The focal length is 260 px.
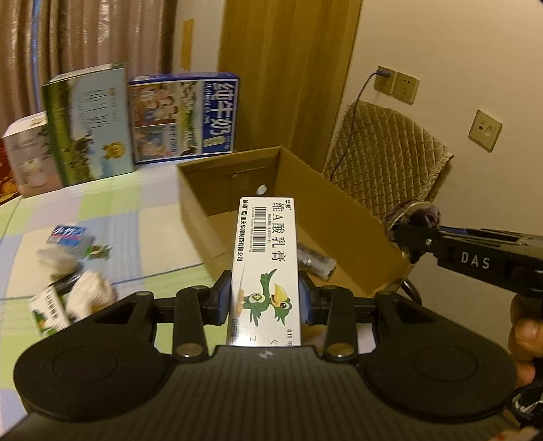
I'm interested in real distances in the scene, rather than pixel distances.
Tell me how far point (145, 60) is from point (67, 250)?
1241mm

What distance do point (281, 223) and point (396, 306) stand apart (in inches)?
3.62

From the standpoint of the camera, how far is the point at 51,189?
468 mm

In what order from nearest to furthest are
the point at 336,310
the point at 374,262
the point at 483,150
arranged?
the point at 336,310
the point at 374,262
the point at 483,150

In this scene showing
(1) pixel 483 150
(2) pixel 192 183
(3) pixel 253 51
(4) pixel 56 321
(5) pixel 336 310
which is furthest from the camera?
(3) pixel 253 51

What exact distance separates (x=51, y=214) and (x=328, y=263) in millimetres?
585

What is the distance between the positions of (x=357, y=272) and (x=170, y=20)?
57.42 inches

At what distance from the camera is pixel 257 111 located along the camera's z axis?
0.770m

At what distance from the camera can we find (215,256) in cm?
31.7

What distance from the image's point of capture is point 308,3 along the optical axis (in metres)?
0.585

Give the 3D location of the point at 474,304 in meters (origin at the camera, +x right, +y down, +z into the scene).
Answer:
(0.650, 0.274, 0.601)

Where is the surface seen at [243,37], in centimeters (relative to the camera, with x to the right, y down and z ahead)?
(-7.6, -51.0, 58.7)

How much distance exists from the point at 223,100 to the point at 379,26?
610mm

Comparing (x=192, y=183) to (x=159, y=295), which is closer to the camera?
(x=159, y=295)

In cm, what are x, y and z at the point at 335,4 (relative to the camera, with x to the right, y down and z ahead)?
(21.9, -71.6, 61.6)

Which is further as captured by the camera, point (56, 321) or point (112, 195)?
point (112, 195)

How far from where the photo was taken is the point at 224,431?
0.118 ft

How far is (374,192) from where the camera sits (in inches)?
31.16

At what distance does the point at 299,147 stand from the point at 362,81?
355 mm

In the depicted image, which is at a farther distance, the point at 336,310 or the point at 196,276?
the point at 196,276

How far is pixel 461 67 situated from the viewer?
0.465m

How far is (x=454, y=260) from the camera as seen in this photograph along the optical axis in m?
0.122

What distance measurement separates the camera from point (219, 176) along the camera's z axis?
17.83 inches
